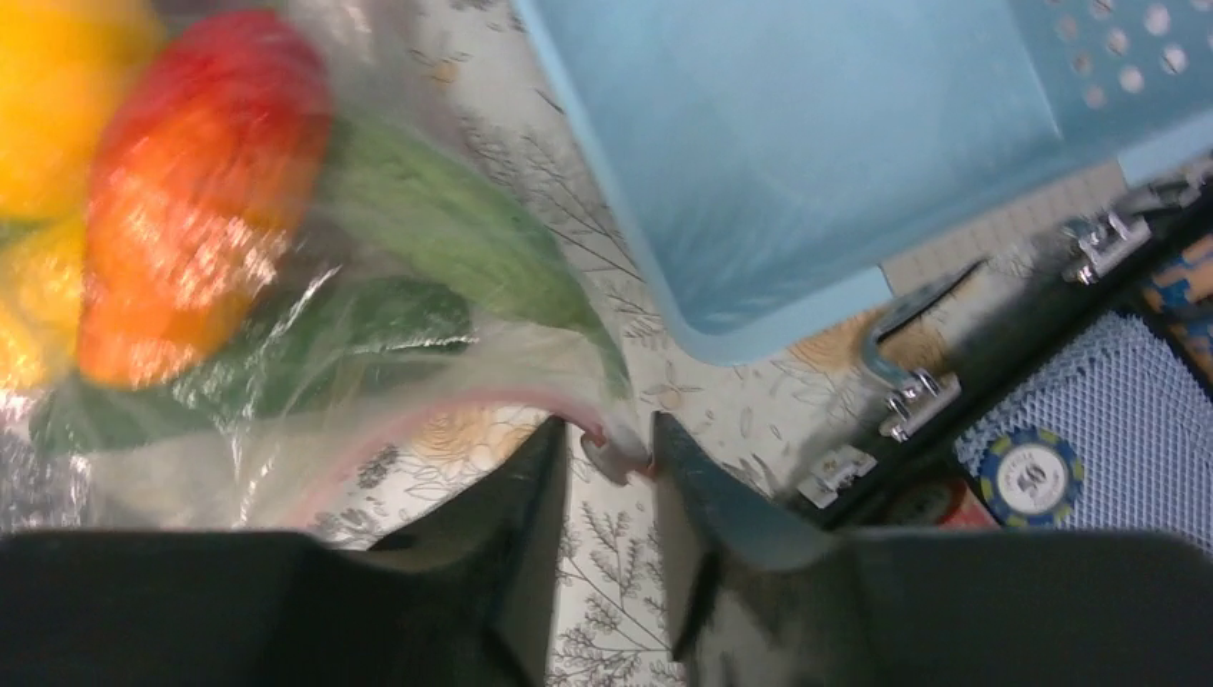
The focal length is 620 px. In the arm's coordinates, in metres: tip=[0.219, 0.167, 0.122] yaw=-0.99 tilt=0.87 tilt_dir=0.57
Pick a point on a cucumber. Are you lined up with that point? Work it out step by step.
Cucumber: at (331, 342)
Going straight down, the gripper lands at: (610, 390)
Offset right in the picture ≈ -0.089 m
Offset up in the picture ≈ 0.021 m
Picture right, in the arm's axes = (cos(yaw), sin(yaw)) = (cos(-0.99), sin(-0.99)) = (0.549, -0.836)
Picture up, in the arm's axes = (-sin(yaw), cos(yaw)) = (0.836, 0.549)
Move = offset right · picture right + offset up · picture up = -0.089 · (0.549, -0.836) + 0.021 · (0.836, 0.549) = (-0.031, 0.086) m
New position = tip + move = (0.219, 0.167) + (-0.031, 0.086) = (0.188, 0.253) m
Length of the move = √((-0.031)² + 0.086²) = 0.091 m
Lined up (within 0.02 m)? 0.091 ≥ 0.02, so no
